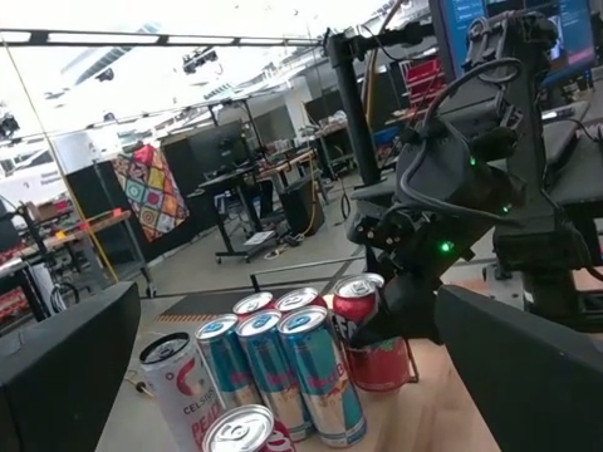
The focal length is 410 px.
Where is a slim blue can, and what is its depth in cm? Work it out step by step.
Position in the image: (308, 343)
Opposite edges: (300, 387), (347, 370)
Apparent span = sqrt((347 - 300)^2 + (387 - 370)^2) = 50 px
Physical span ≈ 4.9 cm
Distance from the camera = focal length * physical span / apparent span = 410 * 4.9 / 50 = 40.2 cm
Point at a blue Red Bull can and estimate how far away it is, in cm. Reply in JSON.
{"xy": [271, 371], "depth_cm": 41.6}
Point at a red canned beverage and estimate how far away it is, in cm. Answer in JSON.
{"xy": [246, 431], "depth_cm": 29.0}
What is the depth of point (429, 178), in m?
0.33
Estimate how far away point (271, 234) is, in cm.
456.0
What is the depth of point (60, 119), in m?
5.19
